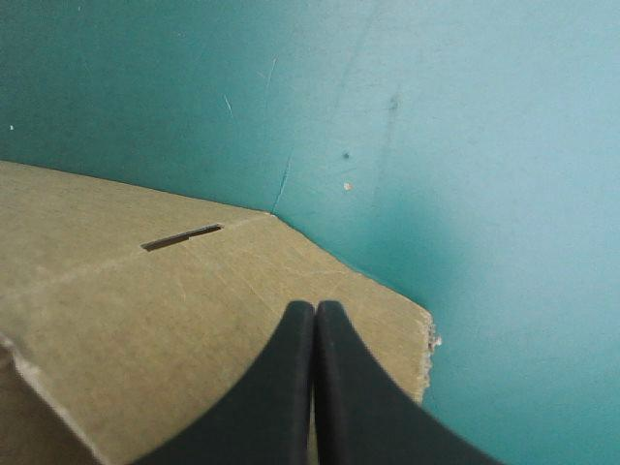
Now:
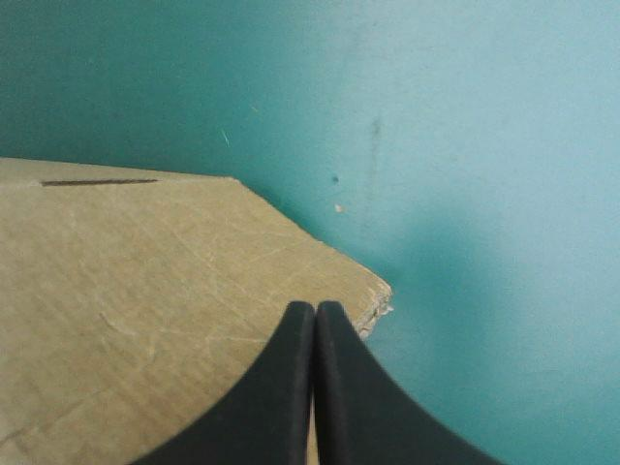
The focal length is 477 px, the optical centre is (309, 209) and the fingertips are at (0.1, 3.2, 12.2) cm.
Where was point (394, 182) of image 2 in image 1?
[409, 162]
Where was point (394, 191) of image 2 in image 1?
[408, 171]
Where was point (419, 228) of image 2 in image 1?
[431, 212]
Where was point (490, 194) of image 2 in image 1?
[509, 180]
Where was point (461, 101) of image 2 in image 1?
[488, 80]
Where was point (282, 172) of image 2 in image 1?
[291, 148]
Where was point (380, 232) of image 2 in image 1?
[389, 213]
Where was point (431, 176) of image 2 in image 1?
[449, 158]
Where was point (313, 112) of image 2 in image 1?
[327, 84]
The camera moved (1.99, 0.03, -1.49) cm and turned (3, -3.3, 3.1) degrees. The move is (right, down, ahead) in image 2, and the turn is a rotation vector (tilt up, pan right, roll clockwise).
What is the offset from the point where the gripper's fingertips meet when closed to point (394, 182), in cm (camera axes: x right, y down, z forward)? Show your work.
Match in image 1: (409, 162)
Lens distortion: small
Without the rotation = (409, 162) rotated by (-3, 3.3, -3.1) degrees = (436, 181)
Disparity in x = 436 - 394 = 42 px
Pixels from centre = 436 - 309 = 127 px
Depth = (focal length * move right - pixels from centre * move ahead) / disparity = (477 * 1.99 - 127 * (-1.49)) / 42 = (949.23 - (-189.23)) / 42 = 1138.46 / 42 = 27.1 cm
Right of the camera = (x - centre x) * depth / focal length = (394 - 309) * 27.1 / 477 = 4.8 cm
Down from the camera = (y - centre y) * depth / focal length = (182 - 209) * 27.1 / 477 = -1.5 cm
From the fingertips = (right, down, depth) - fingertips = (4.8, -1.5, 27.1) - (0.1, 3.2, 12.2) = (4.7, -4.7, 14.9) cm
Between the fingers? no
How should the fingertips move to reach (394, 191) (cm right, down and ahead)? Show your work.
Match in image 1: (408, 171)
Lens distortion: small
Without the rotation = (408, 171) rotated by (-3, 3.3, -3.1) degrees = (435, 190)
Disparity in x = 435 - 394 = 41 px
Pixels from centre = 435 - 309 = 126 px
Depth = (focal length * move right - pixels from centre * move ahead) / disparity = (477 * 1.99 - 126 * (-1.49)) / 41 = (949.23 - (-187.74)) / 41 = 1136.97 / 41 = 27.7 cm
Right of the camera = (x - centre x) * depth / focal length = (394 - 309) * 27.7 / 477 = 4.9 cm
Down from the camera = (y - centre y) * depth / focal length = (191 - 209) * 27.7 / 477 = -1.0 cm
From the fingertips = (right, down, depth) - fingertips = (4.9, -1.0, 27.7) - (0.1, 3.2, 12.2) = (4.8, -4.2, 15.5) cm
Between the fingers? no
